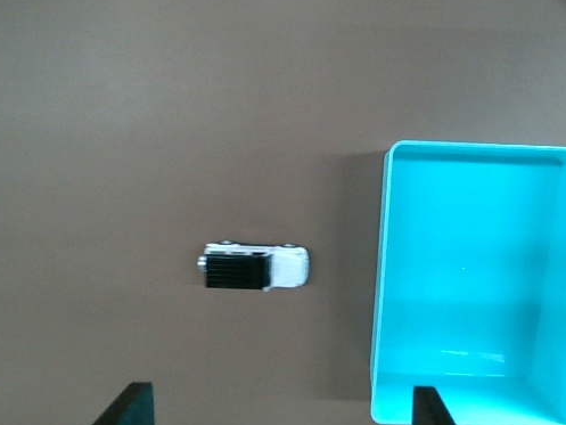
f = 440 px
1. How far is the point at (x=542, y=45) from me, looking through this camera?
20.0 in
2. Quick one: depth of the point at (x=337, y=1)?
20.5 in
3. Identify whichever of the point at (x=60, y=342) and the point at (x=506, y=177) lies farther from the camera.
The point at (x=60, y=342)
4. How far away from the viewer does the point at (x=353, y=403) sit?
23.4 in
